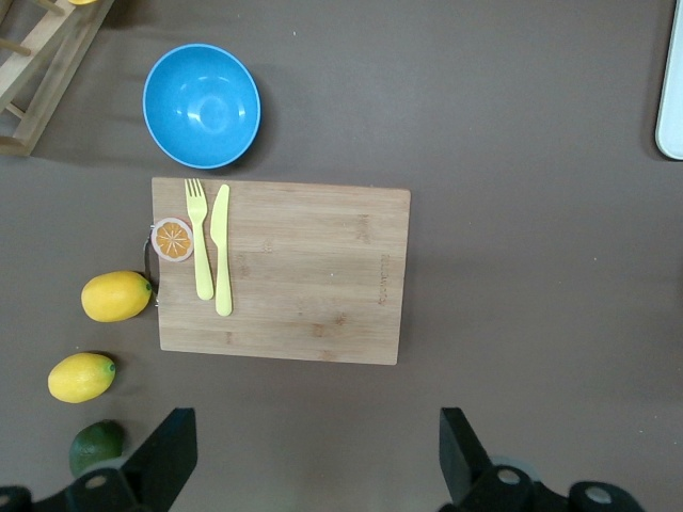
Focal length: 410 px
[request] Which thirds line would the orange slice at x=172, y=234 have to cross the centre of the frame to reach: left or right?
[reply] right
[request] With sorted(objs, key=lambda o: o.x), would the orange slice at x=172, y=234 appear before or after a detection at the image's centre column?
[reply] before
